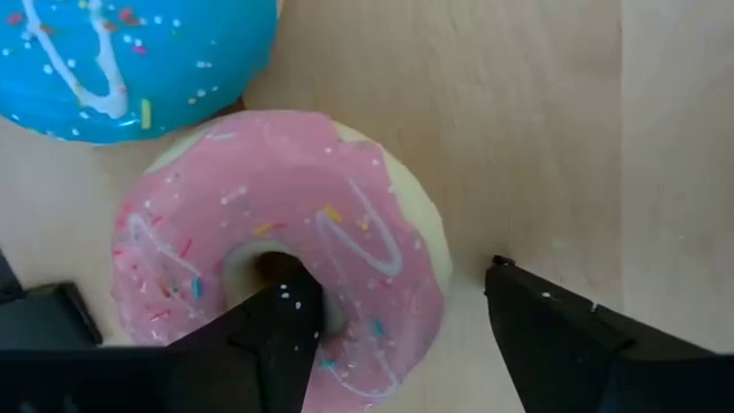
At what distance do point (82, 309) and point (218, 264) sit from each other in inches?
2.94

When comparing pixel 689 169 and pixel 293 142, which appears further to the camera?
pixel 689 169

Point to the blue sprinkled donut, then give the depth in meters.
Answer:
(126, 57), 0.068 meters

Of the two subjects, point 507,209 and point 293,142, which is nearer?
point 293,142

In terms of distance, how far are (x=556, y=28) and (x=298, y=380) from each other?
101 millimetres

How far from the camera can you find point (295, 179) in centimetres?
7.7

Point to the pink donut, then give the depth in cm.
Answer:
(343, 230), 8.0 cm

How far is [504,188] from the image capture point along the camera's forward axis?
102mm

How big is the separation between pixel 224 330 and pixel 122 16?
0.058 meters

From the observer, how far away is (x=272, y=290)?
0.081m

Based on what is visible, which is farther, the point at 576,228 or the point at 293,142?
the point at 576,228

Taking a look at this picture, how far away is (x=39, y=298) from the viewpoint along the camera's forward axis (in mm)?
119

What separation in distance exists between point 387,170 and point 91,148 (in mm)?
87

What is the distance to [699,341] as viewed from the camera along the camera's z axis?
4.53 inches

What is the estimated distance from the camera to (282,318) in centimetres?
7.0

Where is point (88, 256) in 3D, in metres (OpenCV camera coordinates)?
(-0.089, 0.015, 0.117)

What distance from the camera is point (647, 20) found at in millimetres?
87

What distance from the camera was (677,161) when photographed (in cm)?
9.7

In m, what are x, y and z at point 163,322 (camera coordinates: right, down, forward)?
(-0.050, 0.028, 0.090)
